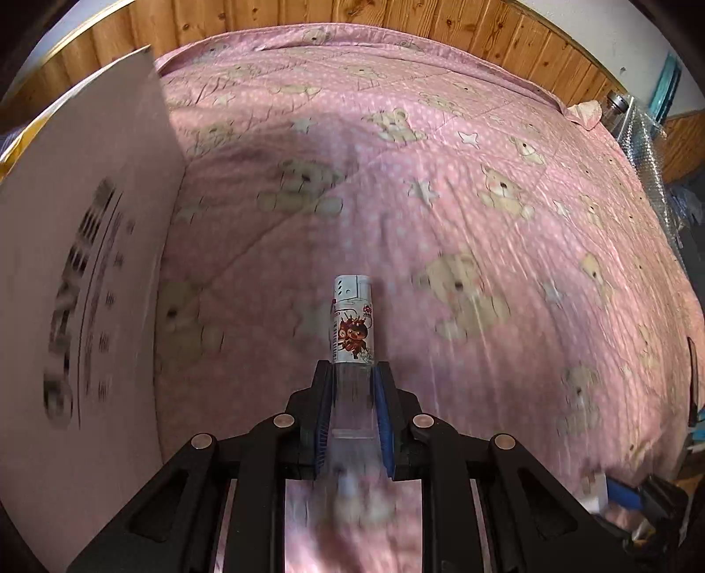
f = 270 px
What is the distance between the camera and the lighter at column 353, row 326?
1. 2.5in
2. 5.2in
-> 2. 5.2in
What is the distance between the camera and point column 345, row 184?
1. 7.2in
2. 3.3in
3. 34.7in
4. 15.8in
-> 1. 7.2in
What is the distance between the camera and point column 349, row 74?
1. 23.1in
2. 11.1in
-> 2. 11.1in
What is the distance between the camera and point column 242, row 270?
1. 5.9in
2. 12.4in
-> 1. 5.9in
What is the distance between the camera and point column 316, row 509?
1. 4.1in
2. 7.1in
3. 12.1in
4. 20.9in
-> 1. 4.1in
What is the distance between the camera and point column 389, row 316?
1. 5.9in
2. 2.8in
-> 1. 5.9in
